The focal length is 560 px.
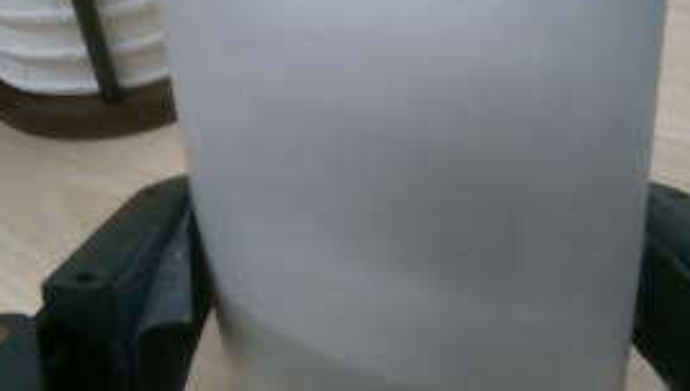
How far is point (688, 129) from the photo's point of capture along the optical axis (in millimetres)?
192

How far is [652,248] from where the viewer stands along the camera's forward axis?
0.08 metres

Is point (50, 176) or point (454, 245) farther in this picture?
point (50, 176)

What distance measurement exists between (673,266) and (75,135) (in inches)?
7.28

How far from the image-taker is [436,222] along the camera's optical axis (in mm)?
54

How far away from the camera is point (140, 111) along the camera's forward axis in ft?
0.63

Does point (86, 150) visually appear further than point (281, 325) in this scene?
Yes

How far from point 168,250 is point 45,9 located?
13.2cm

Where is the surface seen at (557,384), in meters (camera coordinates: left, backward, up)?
(-0.025, -0.065, -0.022)

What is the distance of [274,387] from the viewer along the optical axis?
0.07m

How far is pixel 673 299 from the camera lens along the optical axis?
72 mm

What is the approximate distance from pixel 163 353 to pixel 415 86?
0.04 metres

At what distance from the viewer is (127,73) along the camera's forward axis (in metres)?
0.19

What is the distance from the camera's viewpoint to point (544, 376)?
0.210 ft

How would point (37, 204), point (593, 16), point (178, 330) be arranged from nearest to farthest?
1. point (593, 16)
2. point (178, 330)
3. point (37, 204)

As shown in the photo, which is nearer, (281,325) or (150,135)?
(281,325)

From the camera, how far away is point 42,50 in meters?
0.18

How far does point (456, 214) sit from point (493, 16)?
1.9cm

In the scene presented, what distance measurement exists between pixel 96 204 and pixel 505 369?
0.15m

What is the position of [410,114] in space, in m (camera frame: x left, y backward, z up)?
(-0.006, -0.050, 0.007)

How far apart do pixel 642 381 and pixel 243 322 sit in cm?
10.1

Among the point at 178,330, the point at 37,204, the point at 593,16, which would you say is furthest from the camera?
the point at 37,204

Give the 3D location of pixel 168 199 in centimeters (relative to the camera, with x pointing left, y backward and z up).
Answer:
(2.6, -8.3, -0.1)
